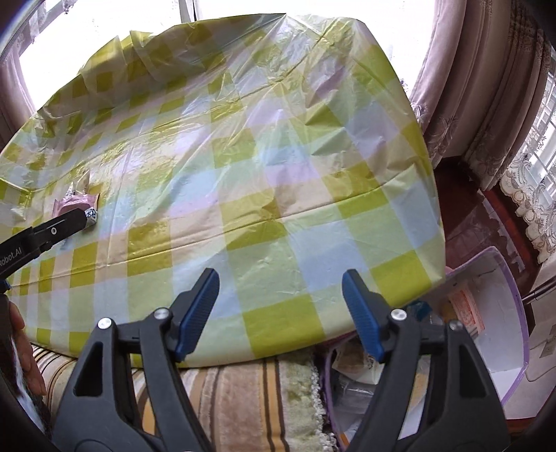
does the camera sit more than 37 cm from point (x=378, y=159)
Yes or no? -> no
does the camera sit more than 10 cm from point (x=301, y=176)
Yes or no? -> yes
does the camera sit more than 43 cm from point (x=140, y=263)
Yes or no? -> no
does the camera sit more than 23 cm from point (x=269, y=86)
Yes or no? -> yes
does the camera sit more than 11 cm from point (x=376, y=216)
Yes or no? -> yes
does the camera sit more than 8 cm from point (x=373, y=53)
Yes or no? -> yes
